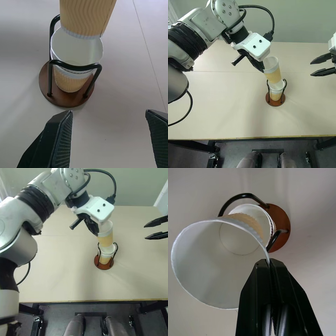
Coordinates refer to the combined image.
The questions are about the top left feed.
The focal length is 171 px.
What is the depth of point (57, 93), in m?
0.302
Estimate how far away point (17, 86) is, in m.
0.298
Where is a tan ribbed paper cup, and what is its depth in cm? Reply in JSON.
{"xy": [85, 13], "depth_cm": 15.9}
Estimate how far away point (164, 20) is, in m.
0.467
